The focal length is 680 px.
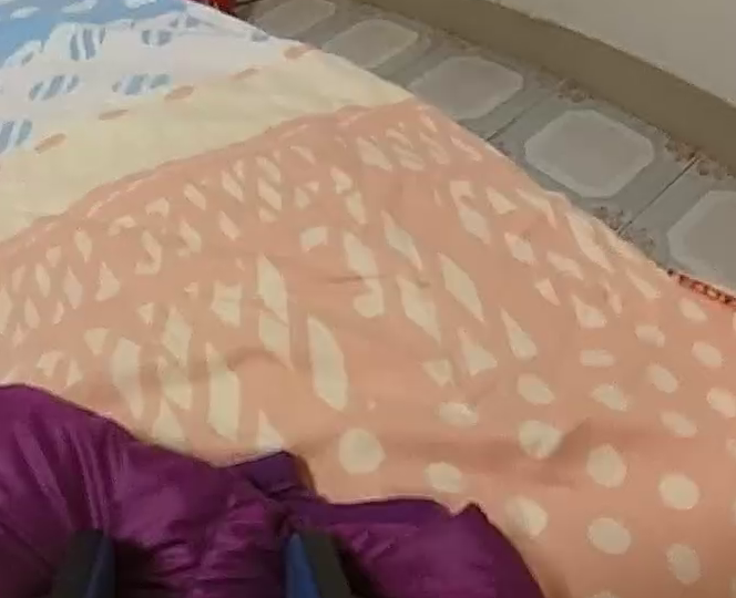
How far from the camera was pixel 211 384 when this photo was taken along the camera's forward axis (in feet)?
0.573

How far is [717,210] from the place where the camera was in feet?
3.100

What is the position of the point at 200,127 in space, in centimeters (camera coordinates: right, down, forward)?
(-7.1, -7.7, 28.6)

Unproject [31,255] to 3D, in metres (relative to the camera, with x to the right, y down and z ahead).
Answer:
(-0.132, -0.020, 0.246)

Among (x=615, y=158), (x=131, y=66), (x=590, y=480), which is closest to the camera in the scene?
(x=590, y=480)

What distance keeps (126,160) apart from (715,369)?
242mm

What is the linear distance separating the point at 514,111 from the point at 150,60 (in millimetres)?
951

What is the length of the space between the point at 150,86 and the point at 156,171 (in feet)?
0.292

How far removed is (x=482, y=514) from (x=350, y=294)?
0.086 meters

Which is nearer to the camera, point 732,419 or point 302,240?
point 732,419

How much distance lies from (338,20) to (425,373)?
1.568m

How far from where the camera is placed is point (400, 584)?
10.8cm

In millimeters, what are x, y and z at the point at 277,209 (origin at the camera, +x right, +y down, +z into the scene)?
(-30, -30, 228)

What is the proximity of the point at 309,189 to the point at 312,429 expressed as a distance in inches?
4.06

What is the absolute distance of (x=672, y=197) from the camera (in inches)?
38.67

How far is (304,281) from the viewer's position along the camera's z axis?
19.8 centimetres

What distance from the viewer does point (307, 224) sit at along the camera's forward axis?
0.718ft

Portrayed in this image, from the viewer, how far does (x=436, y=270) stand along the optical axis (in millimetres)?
196

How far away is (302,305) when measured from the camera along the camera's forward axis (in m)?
0.191

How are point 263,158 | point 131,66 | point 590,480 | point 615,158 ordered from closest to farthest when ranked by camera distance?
point 590,480, point 263,158, point 131,66, point 615,158

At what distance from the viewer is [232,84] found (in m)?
0.309

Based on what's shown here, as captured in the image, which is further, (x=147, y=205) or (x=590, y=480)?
(x=147, y=205)
